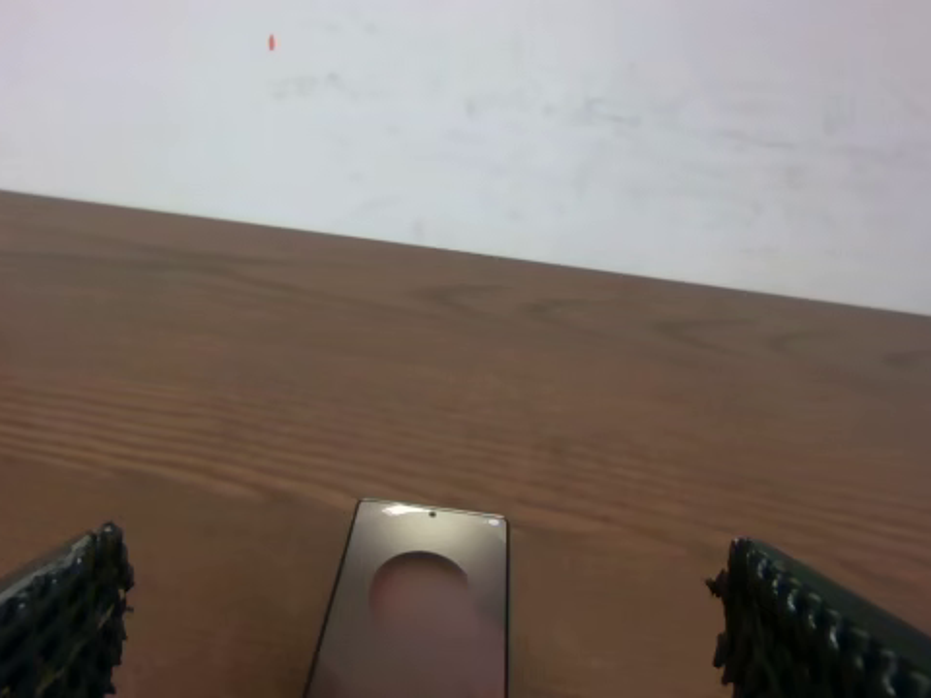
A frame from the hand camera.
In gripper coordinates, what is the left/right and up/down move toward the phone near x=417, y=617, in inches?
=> 0.4 to the left and 6.0 down
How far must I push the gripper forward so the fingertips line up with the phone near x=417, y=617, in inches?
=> 4.9
